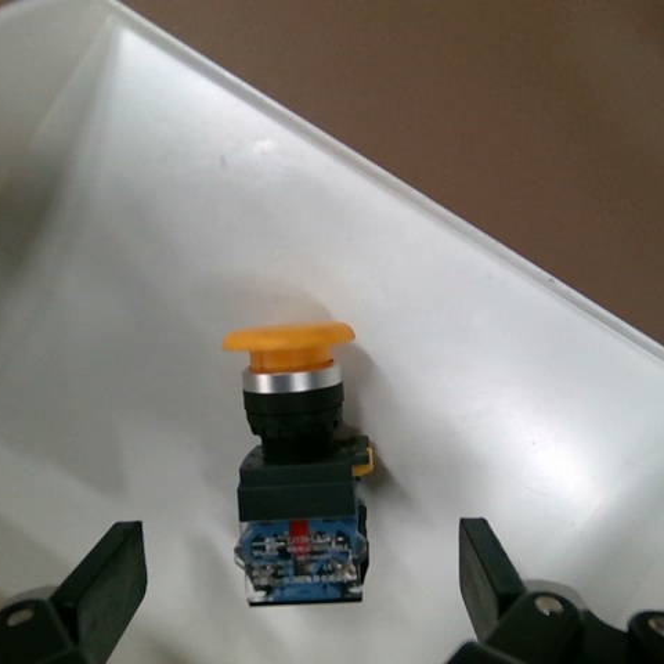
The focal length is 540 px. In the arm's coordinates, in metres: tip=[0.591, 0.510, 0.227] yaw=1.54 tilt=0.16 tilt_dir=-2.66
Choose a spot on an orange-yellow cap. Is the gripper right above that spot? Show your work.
Orange-yellow cap: pixel (282, 349)
Spot straight below the gripper: (301, 529)
Offset right in the picture ≈ -0.002 m
Offset up in the picture ≈ 0.055 m
Picture right, in the arm's axes = (cos(yaw), sin(yaw)) = (cos(1.54), sin(1.54)) = (0.031, 1.000)
Picture up, in the arm's axes = (-sin(yaw), cos(yaw)) = (-1.000, 0.031)
Move = offset right · picture right + offset up · picture up = -0.002 · (0.031, 1.000) + 0.055 · (-1.000, 0.031) = (-0.055, 0.000) m
Goal = tip + move = (0.591, 0.510) + (-0.055, 0.000) = (0.536, 0.510) m
Distance to move = √((-0.055)² + 0.000²) = 0.055 m
Lined up (within 0.02 m)? 0.055 ≥ 0.02, so no
